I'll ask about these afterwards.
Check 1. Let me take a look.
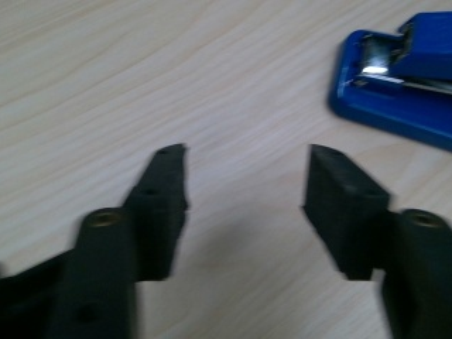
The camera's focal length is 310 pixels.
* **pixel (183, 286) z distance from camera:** 129 millimetres
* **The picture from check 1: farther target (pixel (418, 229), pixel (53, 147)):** pixel (53, 147)
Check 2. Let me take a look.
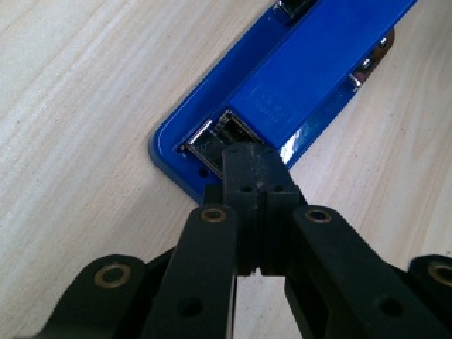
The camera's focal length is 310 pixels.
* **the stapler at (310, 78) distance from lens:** 114 millimetres
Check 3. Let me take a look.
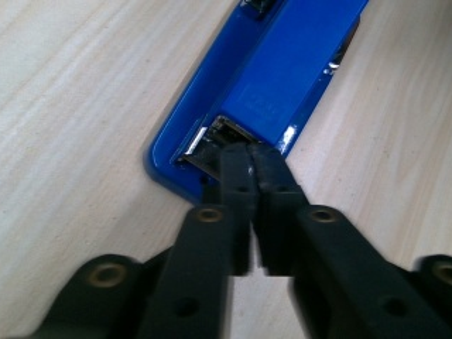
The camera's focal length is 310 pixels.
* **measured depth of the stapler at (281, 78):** 110 millimetres
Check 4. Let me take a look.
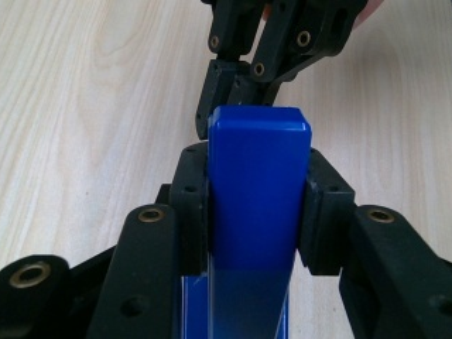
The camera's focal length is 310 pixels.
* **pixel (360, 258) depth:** 64 millimetres
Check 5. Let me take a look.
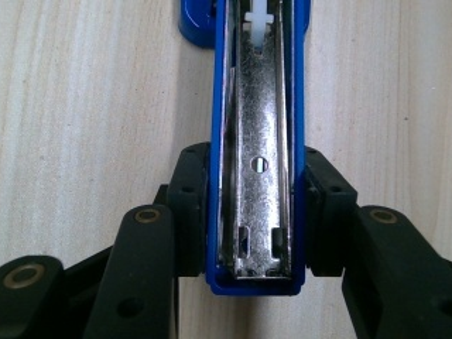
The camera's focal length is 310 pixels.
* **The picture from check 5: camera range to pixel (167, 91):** 115 millimetres
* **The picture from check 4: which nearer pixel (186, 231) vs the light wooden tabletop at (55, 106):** pixel (186, 231)
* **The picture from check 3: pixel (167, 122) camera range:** 124 millimetres
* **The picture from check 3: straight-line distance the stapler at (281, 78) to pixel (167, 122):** 48 millimetres
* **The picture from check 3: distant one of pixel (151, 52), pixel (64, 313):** pixel (151, 52)
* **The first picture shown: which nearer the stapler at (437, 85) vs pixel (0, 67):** the stapler at (437, 85)
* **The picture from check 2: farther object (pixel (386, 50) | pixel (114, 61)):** pixel (386, 50)
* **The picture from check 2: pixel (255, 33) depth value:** 140 millimetres
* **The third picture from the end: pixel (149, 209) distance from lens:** 118 millimetres
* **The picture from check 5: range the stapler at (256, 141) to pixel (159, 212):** 31 millimetres
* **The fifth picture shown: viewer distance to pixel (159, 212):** 71 millimetres
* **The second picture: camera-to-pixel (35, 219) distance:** 107 millimetres
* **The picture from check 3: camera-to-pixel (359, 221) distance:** 146 millimetres
